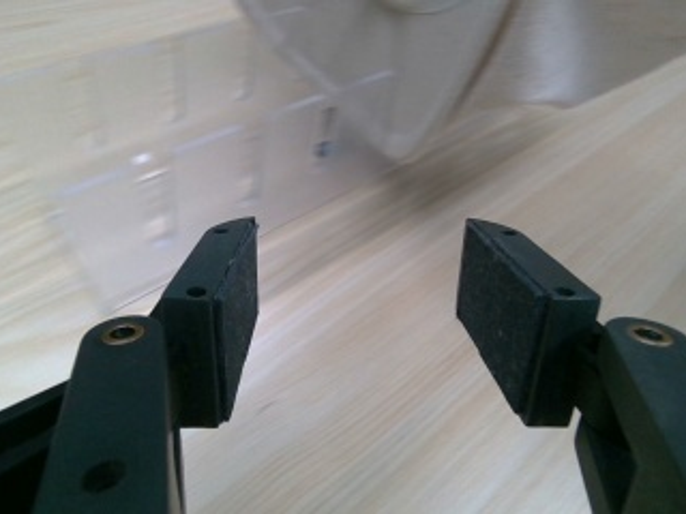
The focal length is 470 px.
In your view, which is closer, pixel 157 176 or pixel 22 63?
pixel 157 176

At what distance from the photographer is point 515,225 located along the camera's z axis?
9.96 inches

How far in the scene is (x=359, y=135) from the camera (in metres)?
0.22

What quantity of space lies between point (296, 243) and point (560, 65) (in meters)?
0.13

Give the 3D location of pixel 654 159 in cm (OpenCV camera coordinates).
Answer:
(20.6, -6.4, 31.1)

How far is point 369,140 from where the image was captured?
0.740ft

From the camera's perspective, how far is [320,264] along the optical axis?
0.716ft

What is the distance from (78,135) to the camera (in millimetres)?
196

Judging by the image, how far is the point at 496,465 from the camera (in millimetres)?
172

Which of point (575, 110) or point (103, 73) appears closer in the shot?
point (103, 73)

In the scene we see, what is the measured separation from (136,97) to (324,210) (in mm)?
101

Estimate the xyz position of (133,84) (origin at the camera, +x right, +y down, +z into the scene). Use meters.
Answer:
(-0.090, -0.074, 0.197)

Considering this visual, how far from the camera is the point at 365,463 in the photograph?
0.546 feet

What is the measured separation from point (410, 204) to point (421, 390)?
0.10 meters

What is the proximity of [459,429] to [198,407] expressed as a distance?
127 millimetres

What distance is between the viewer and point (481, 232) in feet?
0.34

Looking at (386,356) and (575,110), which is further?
(575,110)

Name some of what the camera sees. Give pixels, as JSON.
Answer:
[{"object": "clear tray", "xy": [187, 161]}]
